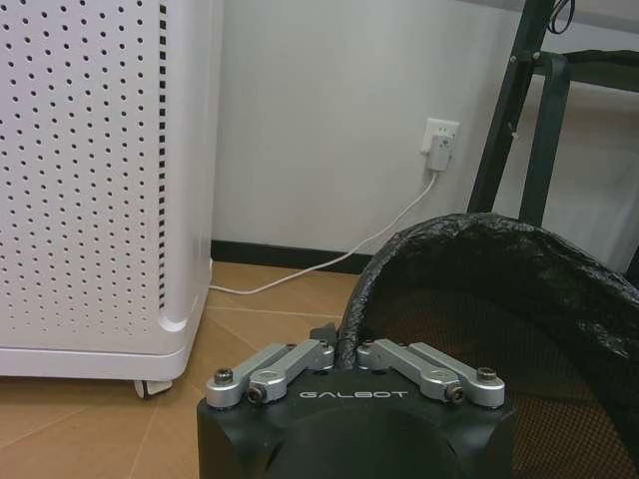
Using depth, how far is pixel column 335, row 233 from pixel column 223, row 327? In centimetres, please.
Answer: 40.9 centimeters
Along the viewing direction, how far away is pixel column 396, row 165? In centimetres, please.
Answer: 99.2 centimeters
how far is it pixel column 608, row 160 to pixel column 326, row 145
In centimetres, please.
Answer: 75.5 centimeters
